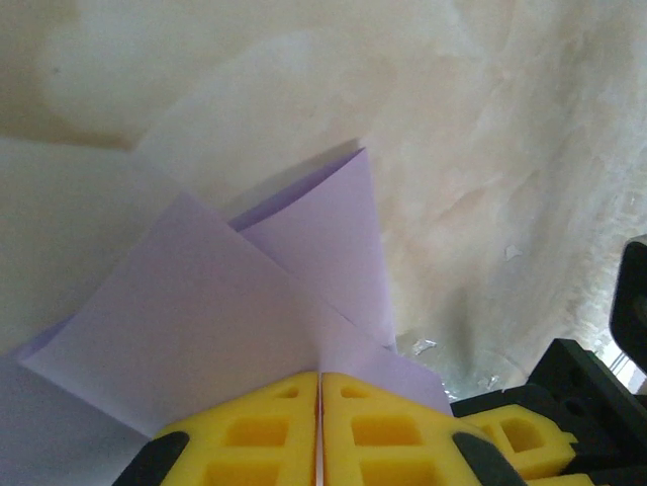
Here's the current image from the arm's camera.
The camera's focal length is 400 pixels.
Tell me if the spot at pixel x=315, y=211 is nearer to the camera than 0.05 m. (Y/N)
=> N
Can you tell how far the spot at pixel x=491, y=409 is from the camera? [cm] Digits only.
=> 13.1
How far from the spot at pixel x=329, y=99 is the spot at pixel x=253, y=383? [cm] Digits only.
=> 5.7
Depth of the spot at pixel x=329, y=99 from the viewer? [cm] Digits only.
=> 7.1
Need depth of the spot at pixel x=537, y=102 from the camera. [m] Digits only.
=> 0.121
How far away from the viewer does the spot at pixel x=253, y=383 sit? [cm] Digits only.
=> 8.1
